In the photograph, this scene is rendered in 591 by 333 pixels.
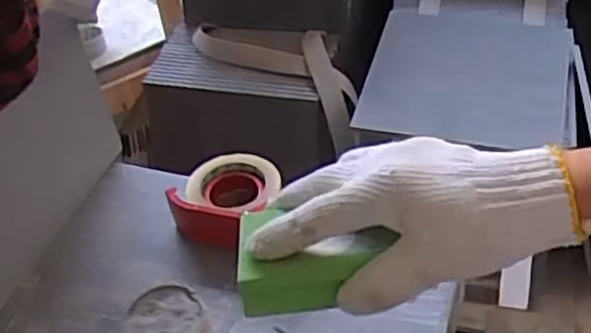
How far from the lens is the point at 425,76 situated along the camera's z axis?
1152mm

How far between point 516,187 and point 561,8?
104.1 centimetres

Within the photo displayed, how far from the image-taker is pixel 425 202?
0.357 meters

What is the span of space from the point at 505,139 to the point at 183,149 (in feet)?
1.923

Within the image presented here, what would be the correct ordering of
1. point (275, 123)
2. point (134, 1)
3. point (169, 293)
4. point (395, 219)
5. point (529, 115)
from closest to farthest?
point (395, 219) → point (169, 293) → point (529, 115) → point (275, 123) → point (134, 1)

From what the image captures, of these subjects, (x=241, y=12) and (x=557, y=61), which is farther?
(x=241, y=12)

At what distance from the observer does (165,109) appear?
127.8 centimetres

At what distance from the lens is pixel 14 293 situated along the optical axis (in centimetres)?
76.9

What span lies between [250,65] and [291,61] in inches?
2.81

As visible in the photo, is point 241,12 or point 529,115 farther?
point 241,12

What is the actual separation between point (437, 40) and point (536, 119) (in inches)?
8.76

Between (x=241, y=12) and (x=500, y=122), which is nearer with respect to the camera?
(x=500, y=122)

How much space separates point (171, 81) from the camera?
1.237 metres

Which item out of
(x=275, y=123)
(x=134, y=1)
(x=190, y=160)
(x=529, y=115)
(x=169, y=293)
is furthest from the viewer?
(x=134, y=1)

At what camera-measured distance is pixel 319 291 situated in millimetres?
383

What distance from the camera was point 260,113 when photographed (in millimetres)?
1218

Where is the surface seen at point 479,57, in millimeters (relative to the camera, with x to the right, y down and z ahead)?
(306, -181, 1191)

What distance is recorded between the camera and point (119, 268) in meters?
0.821

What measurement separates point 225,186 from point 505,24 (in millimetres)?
655

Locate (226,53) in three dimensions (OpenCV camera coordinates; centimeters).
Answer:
(-12.1, -19.8, 126.2)

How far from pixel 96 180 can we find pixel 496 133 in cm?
58.1

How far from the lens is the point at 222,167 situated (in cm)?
84.5

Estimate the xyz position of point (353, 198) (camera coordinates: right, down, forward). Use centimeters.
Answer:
(3.0, 1.6, 36.4)
